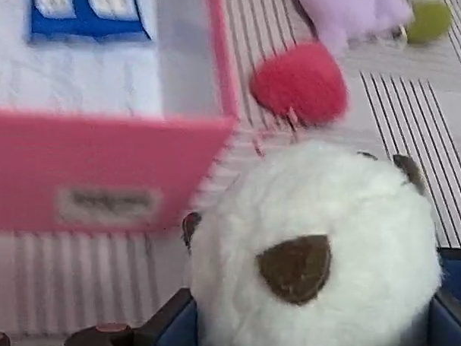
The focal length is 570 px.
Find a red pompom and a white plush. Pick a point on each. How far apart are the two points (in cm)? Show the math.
Red pompom: at (300, 84), depth ≈ 36.9 cm
White plush: at (359, 335), depth ≈ 12.4 cm
Offset in the image plane ≈ 9.4 cm
Depth offset = 36.9 - 12.4 = 24.5 cm
Total distance = √(offset in the image plane² + depth offset²) = √(9.4² + 24.5²) = 26.2 cm
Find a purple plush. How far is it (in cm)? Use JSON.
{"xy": [346, 5], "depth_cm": 44.1}
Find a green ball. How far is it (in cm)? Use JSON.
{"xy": [431, 16], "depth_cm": 48.9}
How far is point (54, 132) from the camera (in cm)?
19.6
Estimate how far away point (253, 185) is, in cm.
14.4
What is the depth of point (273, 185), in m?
0.14
